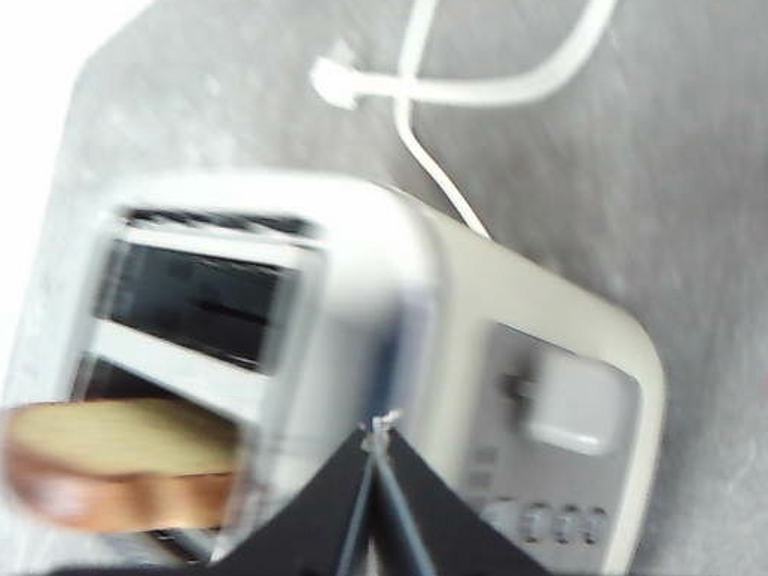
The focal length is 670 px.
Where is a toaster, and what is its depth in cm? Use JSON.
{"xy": [307, 305], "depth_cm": 19.9}
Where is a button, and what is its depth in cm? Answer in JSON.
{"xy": [535, 521], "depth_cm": 21.6}
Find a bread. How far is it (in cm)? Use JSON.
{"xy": [101, 465], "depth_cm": 21.0}
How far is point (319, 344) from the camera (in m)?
0.194
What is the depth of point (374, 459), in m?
0.113
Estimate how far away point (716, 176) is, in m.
0.308
